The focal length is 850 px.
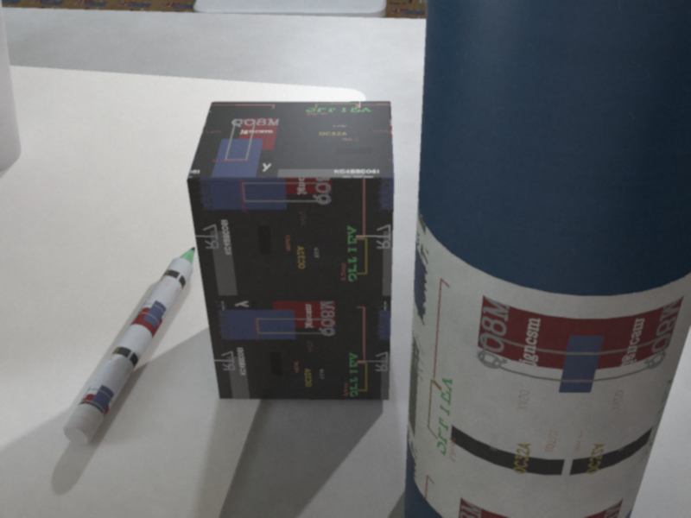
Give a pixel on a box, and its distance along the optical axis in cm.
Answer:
(296, 247), 34.4 cm

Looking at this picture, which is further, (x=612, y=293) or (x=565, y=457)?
(x=565, y=457)

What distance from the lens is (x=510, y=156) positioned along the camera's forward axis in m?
0.205

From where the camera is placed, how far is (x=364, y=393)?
0.395 m

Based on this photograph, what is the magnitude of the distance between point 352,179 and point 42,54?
498 mm

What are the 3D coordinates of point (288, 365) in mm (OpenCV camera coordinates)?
(-26, 48, 385)

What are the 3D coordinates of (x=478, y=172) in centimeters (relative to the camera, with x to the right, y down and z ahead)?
(3.4, -2.2, 21.4)

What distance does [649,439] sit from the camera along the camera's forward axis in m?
0.276

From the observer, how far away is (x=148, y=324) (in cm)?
42.6

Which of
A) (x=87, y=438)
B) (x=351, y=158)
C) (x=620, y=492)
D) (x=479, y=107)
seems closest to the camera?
(x=479, y=107)

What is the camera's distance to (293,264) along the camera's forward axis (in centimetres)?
34.9

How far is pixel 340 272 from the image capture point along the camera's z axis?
1.152ft

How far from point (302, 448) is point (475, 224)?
190 millimetres

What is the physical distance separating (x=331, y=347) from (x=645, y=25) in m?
0.230

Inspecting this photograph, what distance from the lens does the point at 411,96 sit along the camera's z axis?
65.2cm

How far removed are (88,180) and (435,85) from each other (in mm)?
389

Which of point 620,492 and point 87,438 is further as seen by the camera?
point 87,438

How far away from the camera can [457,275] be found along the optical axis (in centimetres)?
23.9
